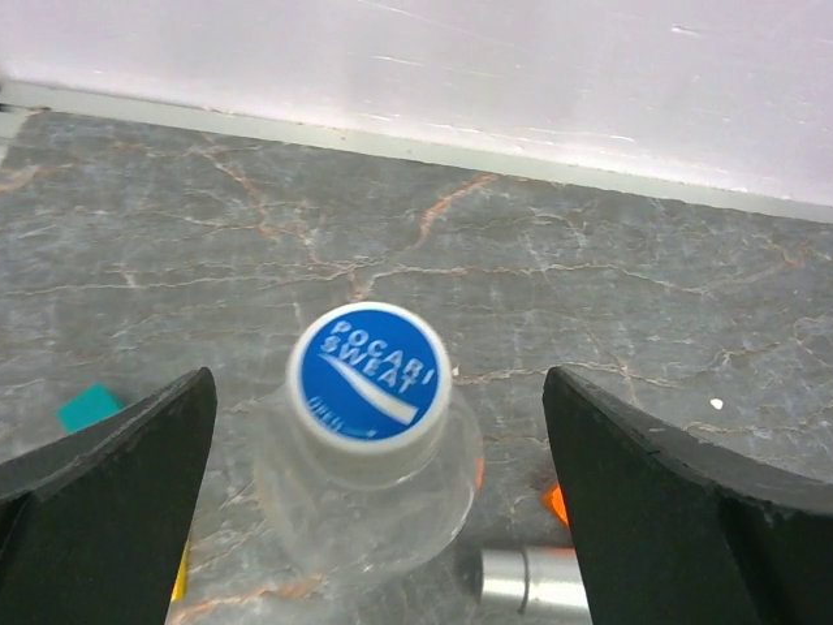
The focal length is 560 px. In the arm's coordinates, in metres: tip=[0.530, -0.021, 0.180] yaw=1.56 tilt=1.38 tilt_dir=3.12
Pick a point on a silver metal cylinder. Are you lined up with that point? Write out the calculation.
Silver metal cylinder: pixel (531, 578)
Spot straight below the gripper: (359, 499)
Offset right in the picture: about 0.078 m
Offset up in the picture: about -0.039 m
Picture right, in the arm's axes = (cos(yaw), sin(yaw)) = (cos(1.56), sin(1.56)) = (0.011, 1.000)
Picture up, in the arm's axes = (-sin(yaw), cos(yaw)) = (-1.000, 0.011)
Move = offset right * picture right + offset up * picture up = 0.078 * (0.011, 1.000) + (-0.039) * (-1.000, 0.011) = (0.040, 0.078) m
Goal = tip + move = (0.530, -0.021) + (0.040, 0.078) = (0.570, 0.057) m
Length of the move = sqrt(0.040^2 + 0.078^2) = 0.088 m
Lined up (within 0.02 m)? 0.088 >= 0.02, so no
